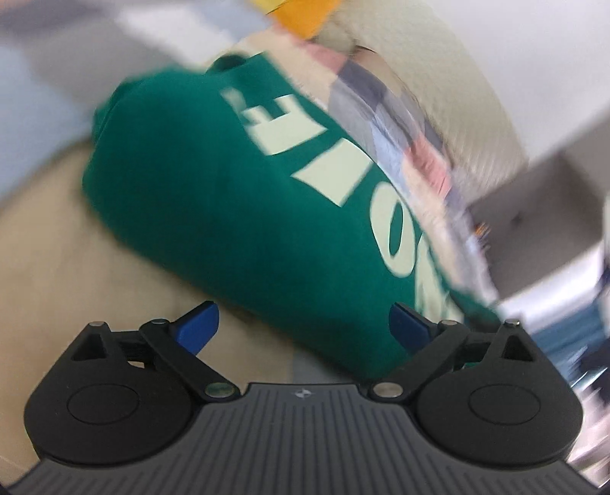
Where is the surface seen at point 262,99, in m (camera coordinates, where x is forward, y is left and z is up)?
(0.229, 0.036, 0.123)

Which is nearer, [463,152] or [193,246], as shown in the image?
[193,246]

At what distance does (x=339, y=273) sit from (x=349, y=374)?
0.129 m

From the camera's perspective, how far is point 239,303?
19.5 cm

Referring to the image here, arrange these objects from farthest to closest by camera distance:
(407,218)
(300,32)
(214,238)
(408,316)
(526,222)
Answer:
1. (526,222)
2. (300,32)
3. (407,218)
4. (214,238)
5. (408,316)

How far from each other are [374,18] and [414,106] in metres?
0.417

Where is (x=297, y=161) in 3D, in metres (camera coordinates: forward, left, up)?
(0.202, 0.004, 0.056)

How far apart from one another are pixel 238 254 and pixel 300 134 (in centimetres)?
12.6

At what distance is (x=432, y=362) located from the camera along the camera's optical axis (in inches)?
2.84

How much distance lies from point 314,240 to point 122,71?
279 mm

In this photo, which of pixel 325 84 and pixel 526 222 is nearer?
pixel 325 84

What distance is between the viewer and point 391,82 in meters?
0.958

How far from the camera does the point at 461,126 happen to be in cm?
112.5

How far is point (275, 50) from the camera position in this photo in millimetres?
566

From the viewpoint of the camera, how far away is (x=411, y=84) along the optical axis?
1.041 metres

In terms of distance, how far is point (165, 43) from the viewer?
0.985 ft

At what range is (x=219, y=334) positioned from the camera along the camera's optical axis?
189 mm

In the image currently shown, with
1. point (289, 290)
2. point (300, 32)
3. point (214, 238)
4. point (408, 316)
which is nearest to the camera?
point (408, 316)

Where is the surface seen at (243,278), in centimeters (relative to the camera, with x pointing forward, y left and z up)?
(17.4, 3.7, -2.4)

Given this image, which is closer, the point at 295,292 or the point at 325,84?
the point at 295,292

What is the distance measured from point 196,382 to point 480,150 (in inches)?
59.82

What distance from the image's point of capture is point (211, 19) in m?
0.432

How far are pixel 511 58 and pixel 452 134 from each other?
541 millimetres
